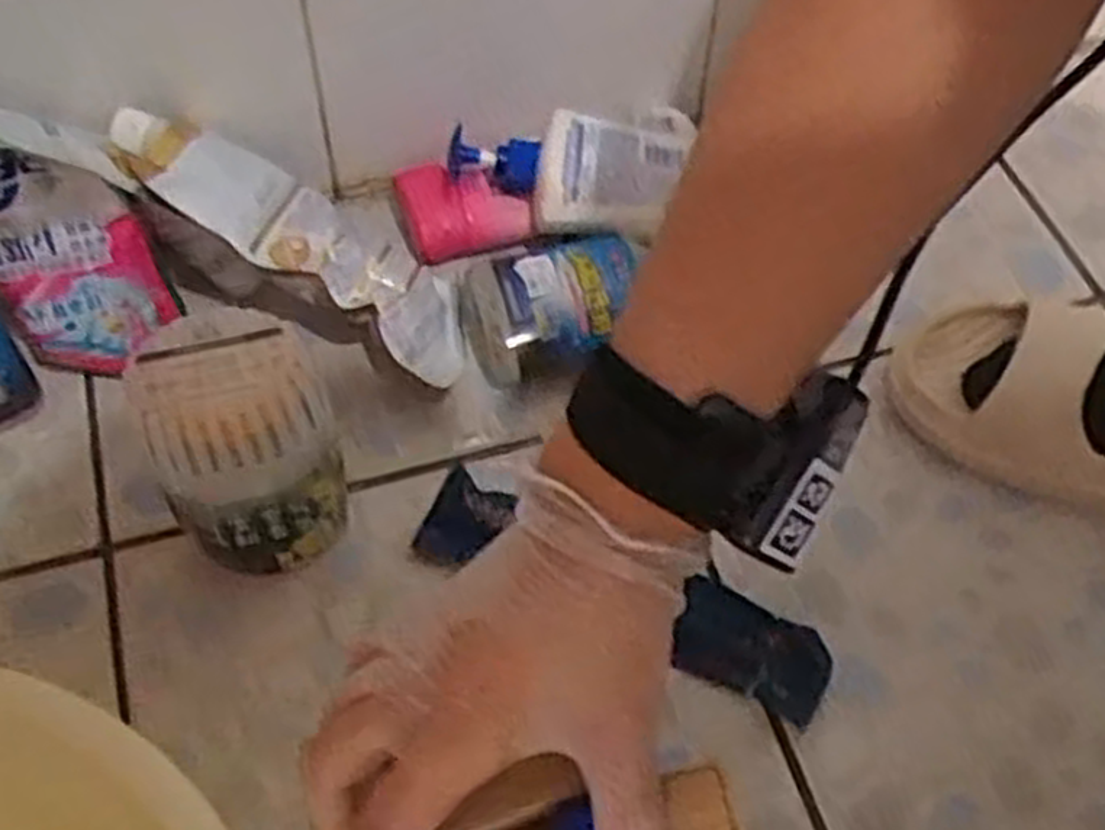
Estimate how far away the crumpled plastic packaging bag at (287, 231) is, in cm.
63.2
